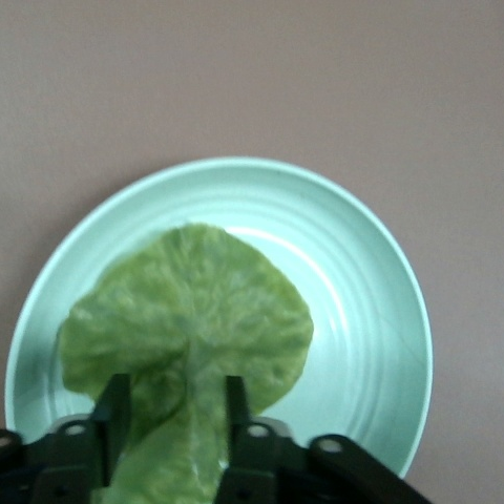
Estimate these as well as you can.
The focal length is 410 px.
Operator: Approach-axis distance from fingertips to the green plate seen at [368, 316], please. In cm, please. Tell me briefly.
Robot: 5.0 cm along the approach axis.
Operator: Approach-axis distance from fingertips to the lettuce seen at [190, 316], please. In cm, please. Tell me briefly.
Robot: 2.1 cm along the approach axis.
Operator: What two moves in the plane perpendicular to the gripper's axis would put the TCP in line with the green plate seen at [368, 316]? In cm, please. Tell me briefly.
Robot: Correction is 9.6 cm to the right and 2.7 cm up.
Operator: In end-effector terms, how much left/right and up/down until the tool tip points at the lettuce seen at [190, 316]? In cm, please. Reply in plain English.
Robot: 0.5 cm to the right and 3.4 cm up, then it's aligned.
